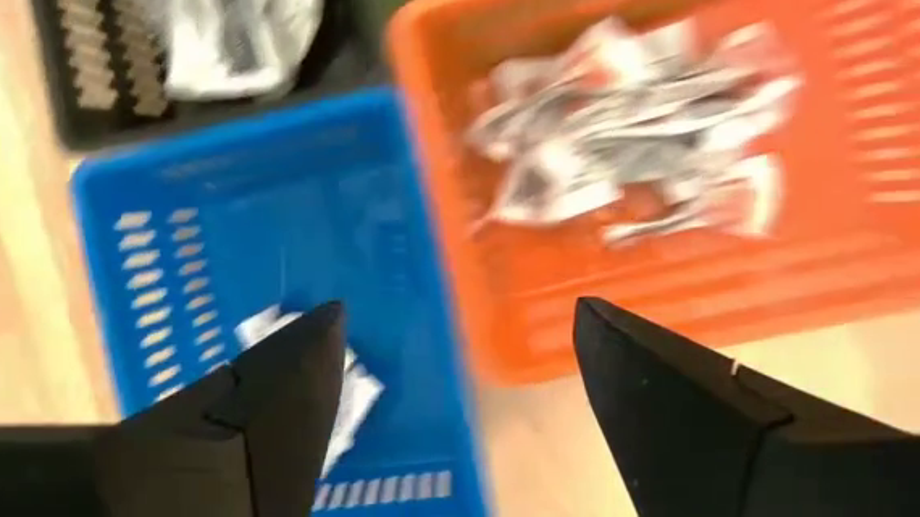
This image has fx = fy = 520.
Aligning the TCP with the black tray at <218, 0> requires a shift to the left.
To line the gripper up with the orange tray at <623, 105>, it needs to move 60 millimetres right.
On the wrist cam picture, the black tray at <218, 0> is away from where the fingers aim, vertically, by 67 millimetres up.
According to the wrist camera, the orange tray at <623, 105> sits relative to the claw's center line at 34 millimetres up.
